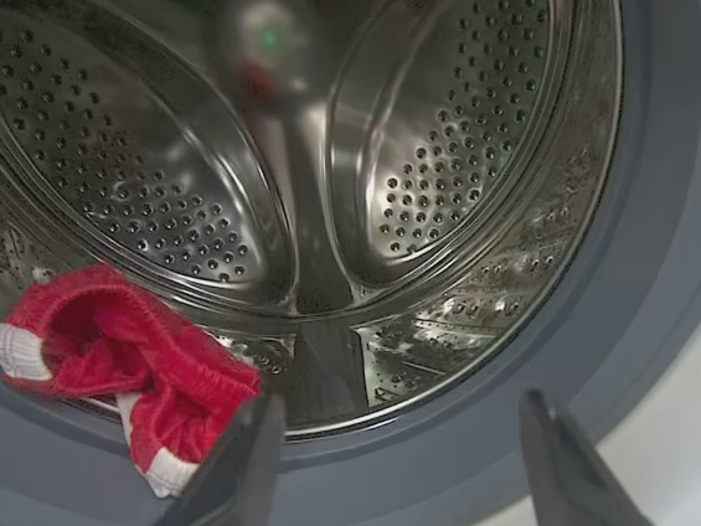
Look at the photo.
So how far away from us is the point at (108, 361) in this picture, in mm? That's 294 mm.
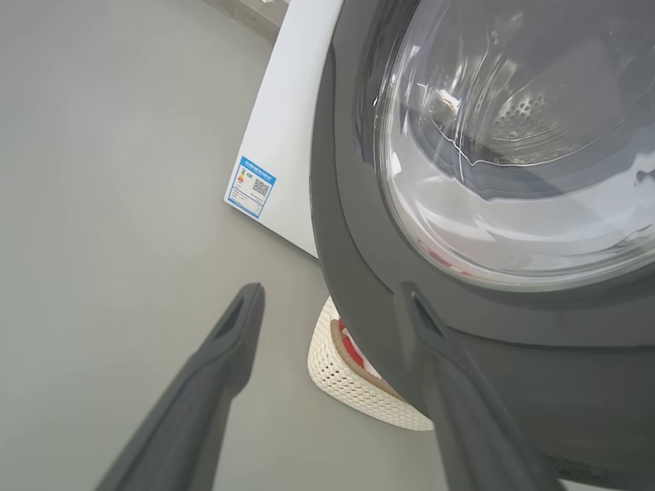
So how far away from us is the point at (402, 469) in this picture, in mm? That's 512 mm.
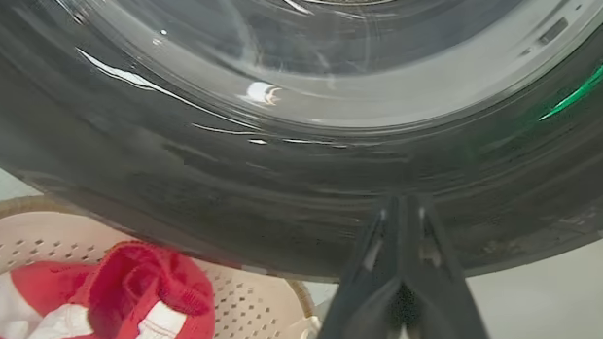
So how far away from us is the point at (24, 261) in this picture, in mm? That's 415 mm.
